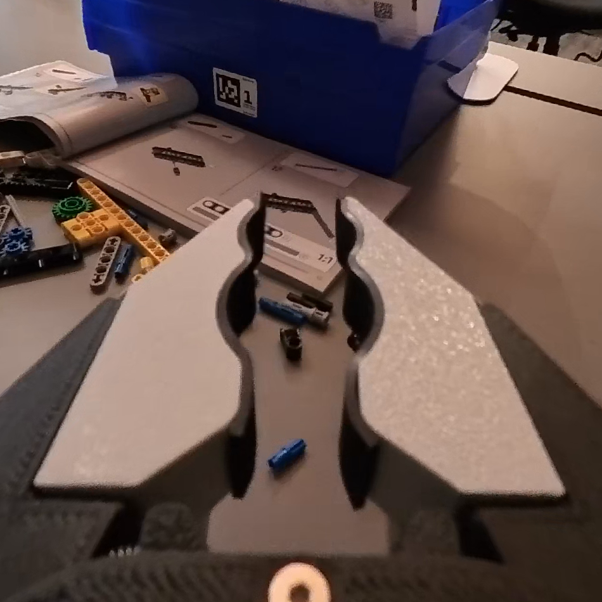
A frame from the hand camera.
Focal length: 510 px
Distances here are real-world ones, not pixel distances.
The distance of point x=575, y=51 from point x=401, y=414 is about 136.6 in.
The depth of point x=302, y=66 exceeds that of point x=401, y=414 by 9.9 in.
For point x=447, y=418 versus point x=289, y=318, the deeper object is point x=289, y=318.
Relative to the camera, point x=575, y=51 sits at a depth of 110.1 in.
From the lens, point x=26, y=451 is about 2.8 in away.
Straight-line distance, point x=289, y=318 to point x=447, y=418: 6.9 in.
